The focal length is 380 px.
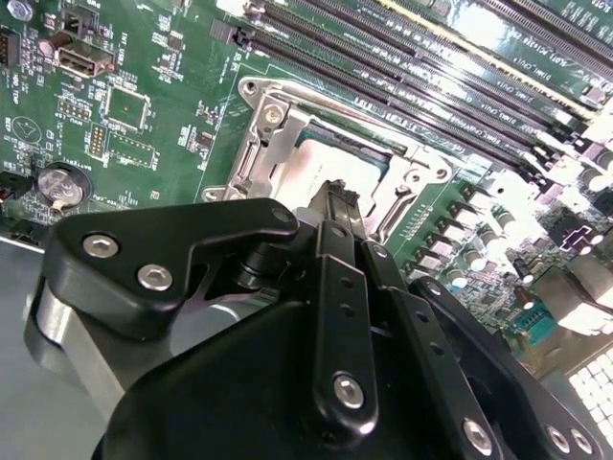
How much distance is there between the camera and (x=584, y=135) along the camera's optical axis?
15.0 cm

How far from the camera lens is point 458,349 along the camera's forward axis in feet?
0.345

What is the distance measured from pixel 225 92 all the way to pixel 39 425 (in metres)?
0.147

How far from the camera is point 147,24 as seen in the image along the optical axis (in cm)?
14.2

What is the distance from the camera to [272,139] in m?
0.160

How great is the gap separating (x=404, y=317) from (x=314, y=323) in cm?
2.6

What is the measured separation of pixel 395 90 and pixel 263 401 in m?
0.129

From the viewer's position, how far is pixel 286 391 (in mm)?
68

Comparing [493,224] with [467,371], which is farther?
[493,224]

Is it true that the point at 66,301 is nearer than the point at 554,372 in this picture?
Yes

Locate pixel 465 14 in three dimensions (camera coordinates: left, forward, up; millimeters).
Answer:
(-59, 138, 78)

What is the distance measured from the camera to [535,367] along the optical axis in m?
0.221

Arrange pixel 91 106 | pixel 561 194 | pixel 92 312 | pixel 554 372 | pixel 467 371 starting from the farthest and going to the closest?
pixel 554 372 → pixel 561 194 → pixel 91 106 → pixel 467 371 → pixel 92 312

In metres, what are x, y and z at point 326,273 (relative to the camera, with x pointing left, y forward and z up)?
(-0.005, 0.094, -0.012)

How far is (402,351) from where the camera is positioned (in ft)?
0.282

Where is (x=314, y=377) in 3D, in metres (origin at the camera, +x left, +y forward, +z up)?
(-0.002, 0.064, -0.026)

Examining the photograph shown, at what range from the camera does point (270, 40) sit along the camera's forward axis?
0.141 meters

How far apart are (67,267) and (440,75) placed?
14.2cm

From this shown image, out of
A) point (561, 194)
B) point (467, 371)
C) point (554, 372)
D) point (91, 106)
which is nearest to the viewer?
point (467, 371)

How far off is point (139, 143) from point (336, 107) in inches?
3.51

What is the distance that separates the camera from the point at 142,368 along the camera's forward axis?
0.226 feet

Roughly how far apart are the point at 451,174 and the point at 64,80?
173mm

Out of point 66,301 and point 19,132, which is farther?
point 19,132
